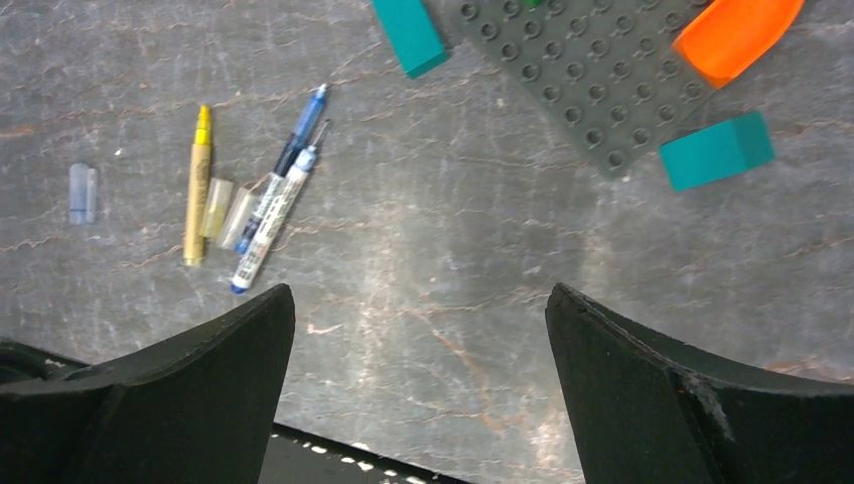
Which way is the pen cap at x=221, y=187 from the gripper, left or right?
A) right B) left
B)

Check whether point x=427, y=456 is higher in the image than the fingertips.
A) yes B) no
B)

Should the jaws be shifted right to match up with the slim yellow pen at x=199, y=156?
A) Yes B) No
B)

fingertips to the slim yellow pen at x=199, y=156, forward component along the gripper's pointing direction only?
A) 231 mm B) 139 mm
B)

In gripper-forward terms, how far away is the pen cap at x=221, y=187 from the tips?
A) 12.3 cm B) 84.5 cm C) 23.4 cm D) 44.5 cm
A)

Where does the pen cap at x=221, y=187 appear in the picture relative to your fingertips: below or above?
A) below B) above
B)

